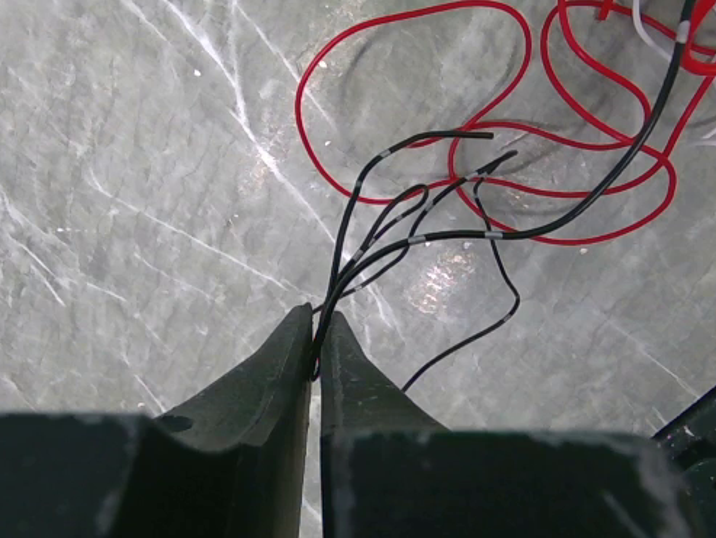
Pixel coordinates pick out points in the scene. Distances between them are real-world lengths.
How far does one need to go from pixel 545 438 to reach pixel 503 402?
0.231 meters

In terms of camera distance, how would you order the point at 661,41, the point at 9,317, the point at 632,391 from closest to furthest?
the point at 661,41 → the point at 632,391 → the point at 9,317

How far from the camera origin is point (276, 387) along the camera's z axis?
0.091 metres

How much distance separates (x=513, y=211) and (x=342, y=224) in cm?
6.7

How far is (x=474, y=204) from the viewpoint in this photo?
22.1cm

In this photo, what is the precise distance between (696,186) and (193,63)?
19.3cm

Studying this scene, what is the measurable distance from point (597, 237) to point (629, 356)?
5.5 cm

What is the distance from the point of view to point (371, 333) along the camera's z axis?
25.1cm

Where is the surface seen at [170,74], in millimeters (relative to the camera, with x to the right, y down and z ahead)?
(-74, -77, 220)

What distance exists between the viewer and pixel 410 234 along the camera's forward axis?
0.230m

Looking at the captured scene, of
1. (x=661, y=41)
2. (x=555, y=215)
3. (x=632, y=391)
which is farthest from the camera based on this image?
(x=632, y=391)

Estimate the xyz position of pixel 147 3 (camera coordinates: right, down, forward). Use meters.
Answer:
(-0.080, -0.101, 0.210)

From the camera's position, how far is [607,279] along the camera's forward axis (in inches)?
8.87

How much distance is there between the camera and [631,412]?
0.809ft

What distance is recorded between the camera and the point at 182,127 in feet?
0.745

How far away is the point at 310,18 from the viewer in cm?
20.4

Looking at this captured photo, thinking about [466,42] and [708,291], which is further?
[708,291]

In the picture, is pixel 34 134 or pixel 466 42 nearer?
pixel 466 42

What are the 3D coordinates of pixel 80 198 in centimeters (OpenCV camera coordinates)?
(-12.3, -3.1, 24.7)

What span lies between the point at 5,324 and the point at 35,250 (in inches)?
1.98

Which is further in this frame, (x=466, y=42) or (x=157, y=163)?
(x=157, y=163)

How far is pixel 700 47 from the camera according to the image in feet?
0.619

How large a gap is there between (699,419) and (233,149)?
0.223 metres
